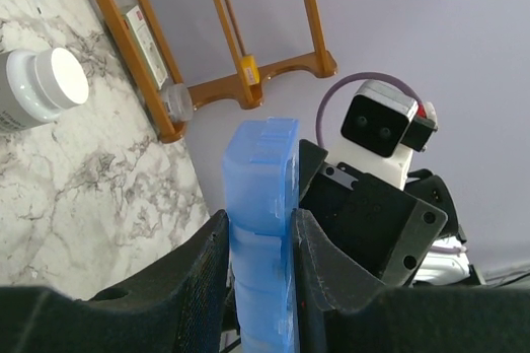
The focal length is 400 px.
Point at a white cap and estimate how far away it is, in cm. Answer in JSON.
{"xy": [60, 72], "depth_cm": 25.2}
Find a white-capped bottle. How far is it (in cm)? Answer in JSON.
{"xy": [19, 89], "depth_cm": 24.4}
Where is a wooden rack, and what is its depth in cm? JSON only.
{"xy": [233, 86], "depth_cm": 69.7}
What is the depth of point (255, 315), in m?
0.155
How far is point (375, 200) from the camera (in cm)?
26.0
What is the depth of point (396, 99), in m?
0.266
